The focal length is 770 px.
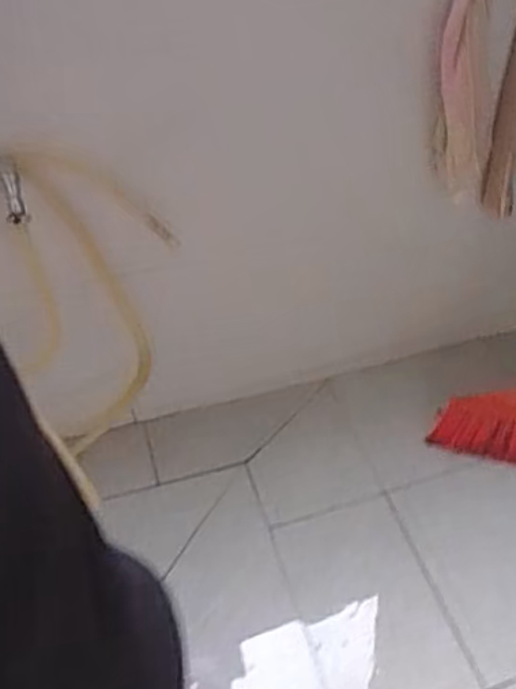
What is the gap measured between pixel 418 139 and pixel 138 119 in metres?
0.56

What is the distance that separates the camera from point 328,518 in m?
1.41

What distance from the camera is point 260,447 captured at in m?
1.52

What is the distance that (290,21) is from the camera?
1283mm

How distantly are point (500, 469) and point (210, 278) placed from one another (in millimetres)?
750

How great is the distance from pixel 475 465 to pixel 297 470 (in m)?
0.34

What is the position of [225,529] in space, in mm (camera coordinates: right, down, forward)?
(-48, 318, 1402)

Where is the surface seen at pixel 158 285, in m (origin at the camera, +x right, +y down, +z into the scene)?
(-0.208, -0.136, 1.727)

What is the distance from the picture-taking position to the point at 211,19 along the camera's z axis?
1269mm

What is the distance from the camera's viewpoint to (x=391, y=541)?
4.444ft

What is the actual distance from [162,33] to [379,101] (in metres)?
0.43

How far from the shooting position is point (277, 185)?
1636 mm

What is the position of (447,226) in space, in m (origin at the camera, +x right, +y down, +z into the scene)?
(0.420, -0.262, 1.638)

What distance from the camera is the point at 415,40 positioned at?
1.31 meters

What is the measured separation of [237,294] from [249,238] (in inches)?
5.13

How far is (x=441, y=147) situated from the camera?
1.36 meters

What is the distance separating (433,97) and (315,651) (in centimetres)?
97.4

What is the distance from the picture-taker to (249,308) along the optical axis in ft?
5.77
